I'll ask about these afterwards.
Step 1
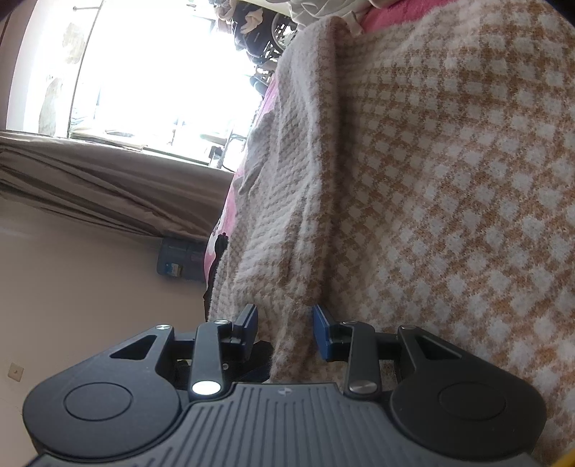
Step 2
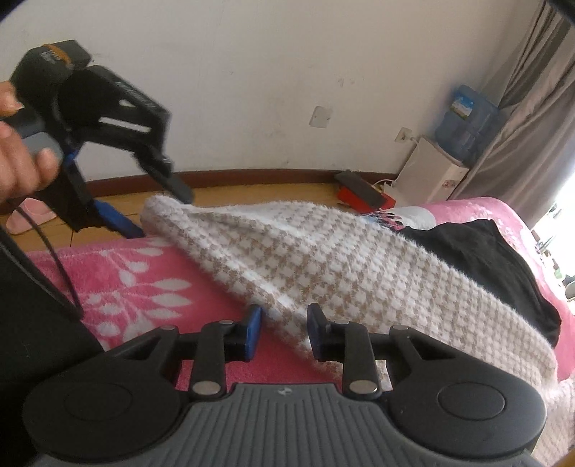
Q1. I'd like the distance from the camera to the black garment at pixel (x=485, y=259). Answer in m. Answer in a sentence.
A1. The picture puts the black garment at pixel (x=485, y=259) at a depth of 0.25 meters.

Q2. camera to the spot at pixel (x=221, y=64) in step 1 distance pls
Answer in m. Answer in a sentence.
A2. Looking through the camera, the spot at pixel (x=221, y=64) in step 1 is about 2.35 meters away.

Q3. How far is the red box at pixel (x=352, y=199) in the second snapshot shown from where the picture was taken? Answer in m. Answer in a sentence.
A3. The distance from the camera to the red box at pixel (x=352, y=199) in the second snapshot shown is 1.11 meters.

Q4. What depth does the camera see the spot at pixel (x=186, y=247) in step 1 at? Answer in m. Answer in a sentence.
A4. Looking through the camera, the spot at pixel (x=186, y=247) in step 1 is about 1.56 meters away.

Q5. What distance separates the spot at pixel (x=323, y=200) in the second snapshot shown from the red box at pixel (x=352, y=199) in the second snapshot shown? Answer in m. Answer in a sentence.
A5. The distance separating the spot at pixel (x=323, y=200) in the second snapshot shown and the red box at pixel (x=352, y=199) in the second snapshot shown is roughly 0.12 meters.

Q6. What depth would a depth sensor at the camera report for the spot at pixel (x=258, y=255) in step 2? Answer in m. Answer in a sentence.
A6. The camera sees the spot at pixel (x=258, y=255) in step 2 at a depth of 0.17 meters.

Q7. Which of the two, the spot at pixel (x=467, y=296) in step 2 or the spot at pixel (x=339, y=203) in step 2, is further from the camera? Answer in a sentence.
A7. Comparing the spot at pixel (x=467, y=296) in step 2 with the spot at pixel (x=339, y=203) in step 2, the object at greater depth is the spot at pixel (x=339, y=203) in step 2.

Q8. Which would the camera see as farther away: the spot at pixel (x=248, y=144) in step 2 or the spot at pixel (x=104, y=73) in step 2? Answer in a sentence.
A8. Between the spot at pixel (x=248, y=144) in step 2 and the spot at pixel (x=104, y=73) in step 2, the greater distance from the camera belongs to the spot at pixel (x=248, y=144) in step 2.

